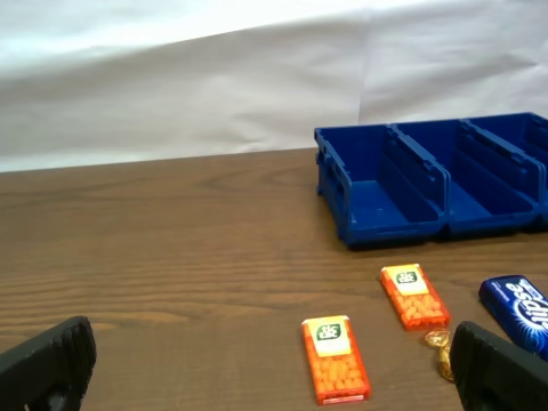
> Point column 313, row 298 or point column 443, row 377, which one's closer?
point column 443, row 377
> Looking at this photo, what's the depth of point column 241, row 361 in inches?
11
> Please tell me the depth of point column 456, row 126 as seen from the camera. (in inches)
19
